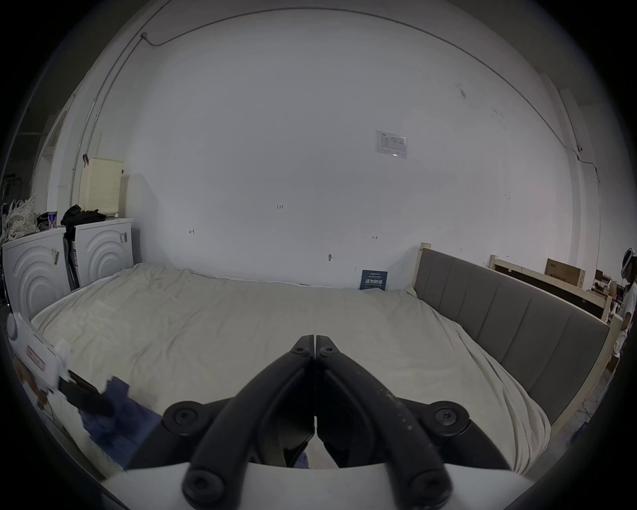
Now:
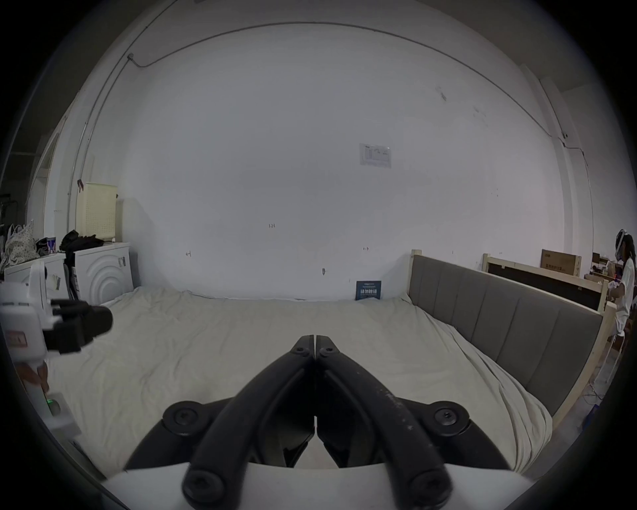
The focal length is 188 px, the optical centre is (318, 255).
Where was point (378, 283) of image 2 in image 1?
[384, 274]
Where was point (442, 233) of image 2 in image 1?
[451, 229]
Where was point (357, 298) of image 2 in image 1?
[362, 287]
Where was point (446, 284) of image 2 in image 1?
[455, 280]
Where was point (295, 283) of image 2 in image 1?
[299, 268]
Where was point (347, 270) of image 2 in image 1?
[354, 258]
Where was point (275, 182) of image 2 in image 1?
[286, 163]
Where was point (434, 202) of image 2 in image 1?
[446, 197]
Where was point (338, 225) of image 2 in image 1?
[348, 212]
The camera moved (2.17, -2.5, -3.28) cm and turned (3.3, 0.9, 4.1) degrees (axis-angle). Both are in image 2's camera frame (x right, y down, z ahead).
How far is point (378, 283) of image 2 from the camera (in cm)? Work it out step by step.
Same point in image 1: (384, 274)
Lens distortion: small
Corrected for the turn = (384, 274) rotated by (-3.3, -0.9, -4.1) degrees = (383, 280)
Parallax in x = 383 - 378 = 5 px, too small to triangulate
Depth: about 123.3 cm
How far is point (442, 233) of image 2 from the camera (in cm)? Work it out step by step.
Same point in image 1: (451, 229)
Lens distortion: too large to triangulate
Depth: about 121.1 cm
